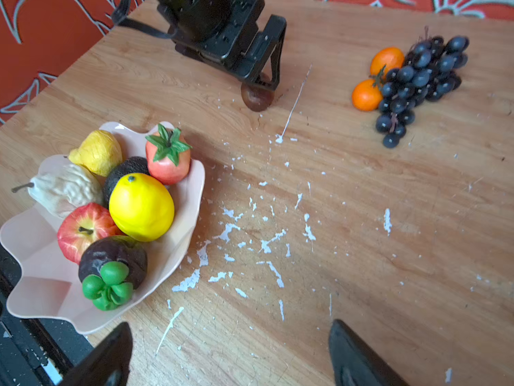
### The avocado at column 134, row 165 stays where it is. Does the pink fruit bowl at column 47, row 294 need to be moved left or right to reach it?
Right.

### Which way, right or left, should the yellow pear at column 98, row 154 be shifted to be centred horizontally in the image?
Right.

### Is the yellow pear wider than 40 mm across? Return a boolean.
True

### is the pink fruit bowl at column 47, row 294 down or up from the avocado in the photo? one word answer
Down.

### Which way does the pink fruit bowl at column 47, row 294 have to go in the picture to reach the yellow pear? Up or down?
Up.

